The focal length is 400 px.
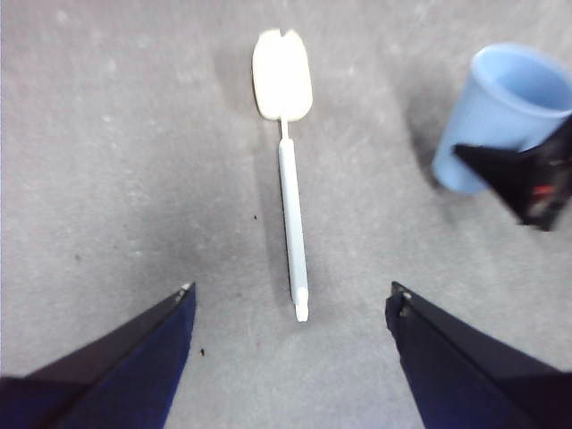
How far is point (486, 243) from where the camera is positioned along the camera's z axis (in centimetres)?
40.4

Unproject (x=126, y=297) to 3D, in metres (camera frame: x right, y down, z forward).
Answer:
(-0.130, 0.064, 0.318)

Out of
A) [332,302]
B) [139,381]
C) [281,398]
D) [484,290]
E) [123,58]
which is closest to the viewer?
[139,381]

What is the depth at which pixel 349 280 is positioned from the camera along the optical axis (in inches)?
14.19

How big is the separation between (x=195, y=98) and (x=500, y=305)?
35.7 centimetres

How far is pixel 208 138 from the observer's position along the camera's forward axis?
0.396 m

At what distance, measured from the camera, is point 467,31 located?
544 millimetres

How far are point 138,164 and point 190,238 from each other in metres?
0.087

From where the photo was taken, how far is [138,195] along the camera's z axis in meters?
0.356

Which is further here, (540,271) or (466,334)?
(540,271)

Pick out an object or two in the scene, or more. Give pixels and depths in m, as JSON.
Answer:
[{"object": "cup brush", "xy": [286, 170], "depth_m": 0.368}]

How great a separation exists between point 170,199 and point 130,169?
0.046m

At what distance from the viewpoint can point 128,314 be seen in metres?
0.313

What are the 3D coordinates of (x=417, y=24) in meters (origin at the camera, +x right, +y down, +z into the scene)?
(0.163, -0.248, 0.532)

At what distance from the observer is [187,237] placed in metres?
0.348

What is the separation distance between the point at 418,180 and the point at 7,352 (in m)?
0.382

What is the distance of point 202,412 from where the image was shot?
94mm

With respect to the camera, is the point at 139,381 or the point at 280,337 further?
the point at 280,337
